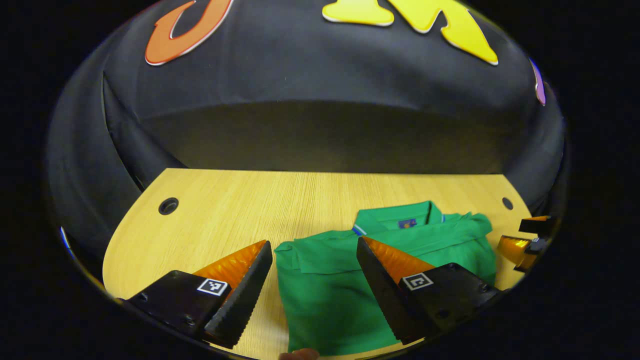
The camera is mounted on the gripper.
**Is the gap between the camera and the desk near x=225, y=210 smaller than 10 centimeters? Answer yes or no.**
No

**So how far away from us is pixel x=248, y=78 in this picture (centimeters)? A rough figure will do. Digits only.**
14

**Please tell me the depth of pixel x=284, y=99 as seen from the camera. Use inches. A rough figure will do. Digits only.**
7

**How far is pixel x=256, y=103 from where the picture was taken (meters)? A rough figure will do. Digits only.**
0.17

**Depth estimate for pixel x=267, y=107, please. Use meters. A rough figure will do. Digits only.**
0.18

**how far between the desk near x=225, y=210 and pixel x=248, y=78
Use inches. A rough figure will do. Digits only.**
9

